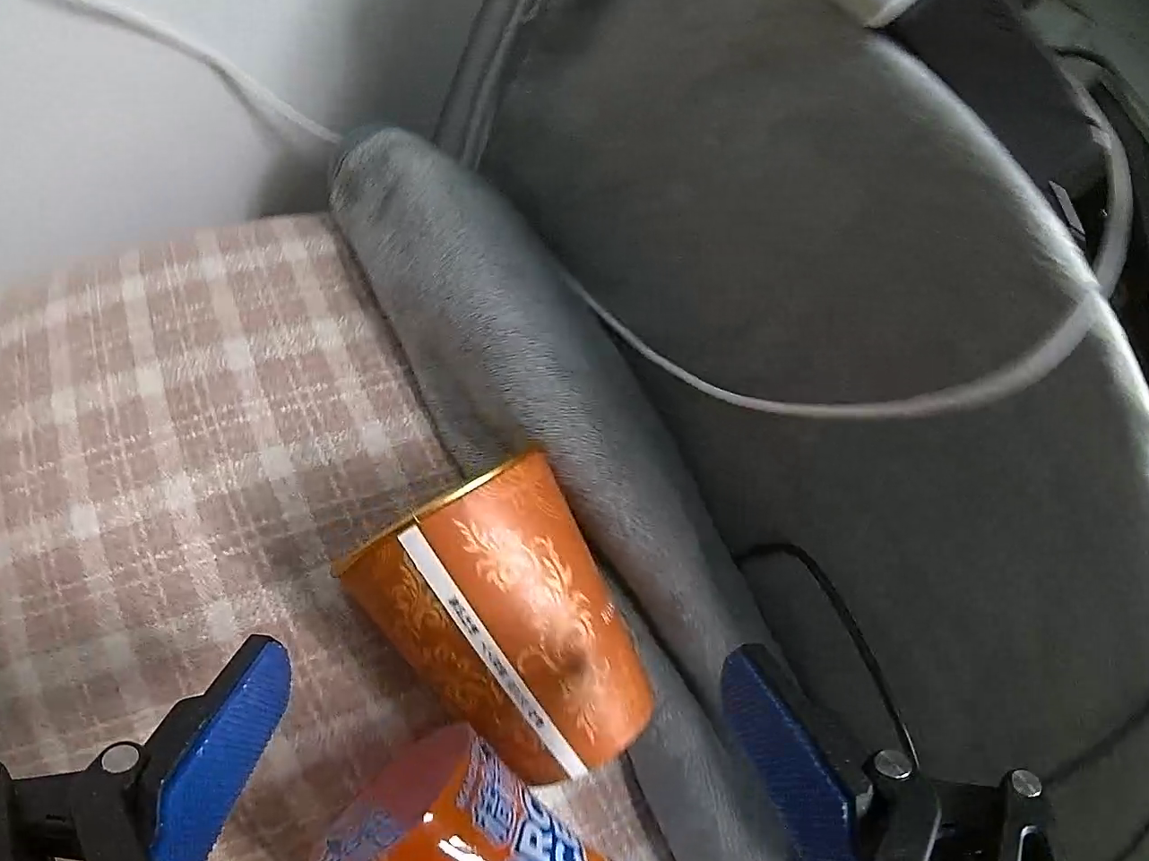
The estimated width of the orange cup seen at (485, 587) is 52 millimeters.
